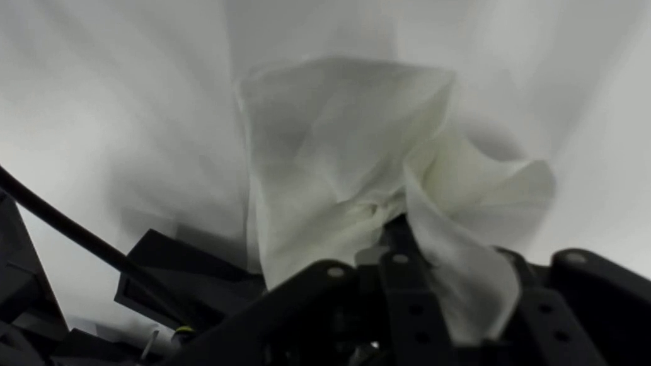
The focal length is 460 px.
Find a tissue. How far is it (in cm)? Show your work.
Position in the image: (327, 130)
Opposite edges: (249, 150), (533, 230)
Apparent size = √((533 - 249)² + (230 - 150)²) = 295 px
Physical size ≈ 10.5 cm
Depth = focal length · physical size / apparent size = 460 · 10.5 / 295 = 16.4 cm
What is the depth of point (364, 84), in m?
0.149
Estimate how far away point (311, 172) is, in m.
0.168
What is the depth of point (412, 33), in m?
0.136
